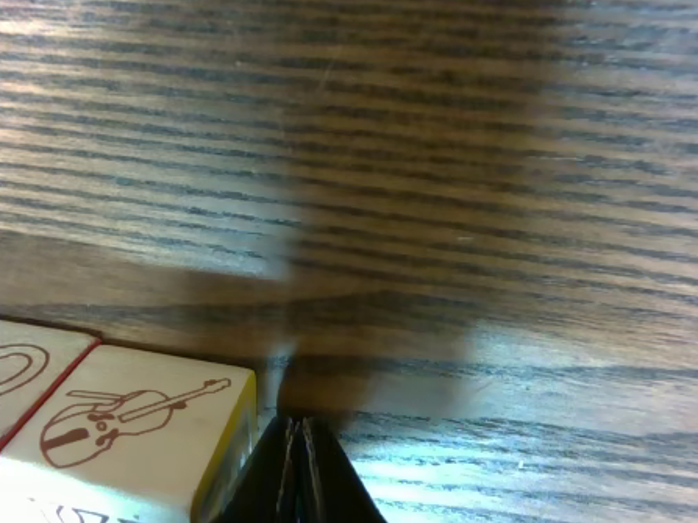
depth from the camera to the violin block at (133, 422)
Approximately 71 millimeters.
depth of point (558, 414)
Approximately 85 millimeters.
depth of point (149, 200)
Approximately 77 millimeters.
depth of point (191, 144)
Approximately 72 millimeters.
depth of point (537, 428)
Approximately 87 millimeters.
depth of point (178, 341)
Approximately 89 millimeters.
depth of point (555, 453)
Approximately 89 millimeters.
